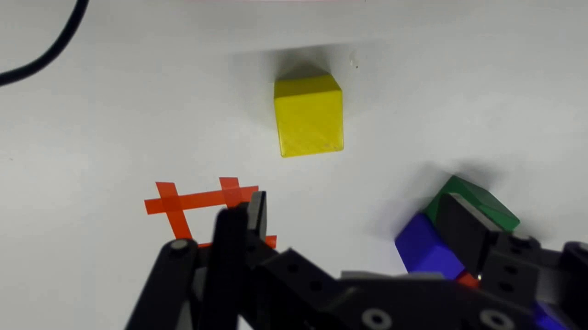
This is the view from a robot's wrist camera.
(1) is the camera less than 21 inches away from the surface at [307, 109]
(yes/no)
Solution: yes
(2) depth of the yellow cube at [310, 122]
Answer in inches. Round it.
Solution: Estimated at 9 inches.
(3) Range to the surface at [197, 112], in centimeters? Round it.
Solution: Looks like 28 centimeters.
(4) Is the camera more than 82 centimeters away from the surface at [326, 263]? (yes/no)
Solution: no
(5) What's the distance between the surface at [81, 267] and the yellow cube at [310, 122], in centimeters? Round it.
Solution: Roughly 33 centimeters in a straight line.
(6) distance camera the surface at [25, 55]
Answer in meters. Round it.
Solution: Its depth is about 0.26 meters.
